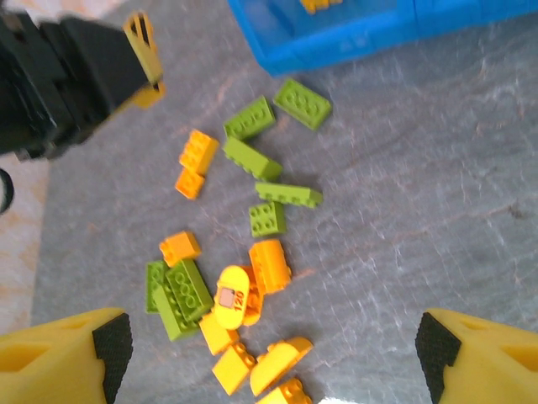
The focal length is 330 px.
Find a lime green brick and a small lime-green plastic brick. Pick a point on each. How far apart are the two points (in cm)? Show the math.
Lime green brick: pixel (247, 157), depth ≈ 35.5 cm
Small lime-green plastic brick: pixel (189, 289), depth ≈ 37.7 cm
Offset in the image plane ≈ 16.4 cm
Depth offset = 37.7 - 35.5 = 2.2 cm
Total distance = sqrt(offset in the image plane^2 + depth offset^2) = sqrt(16.4^2 + 2.2^2) = 16.5 cm
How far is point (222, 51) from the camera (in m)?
0.450
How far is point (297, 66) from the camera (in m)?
0.339
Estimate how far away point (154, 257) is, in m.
0.449
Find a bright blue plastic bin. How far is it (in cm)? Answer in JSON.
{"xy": [277, 50], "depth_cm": 32.5}
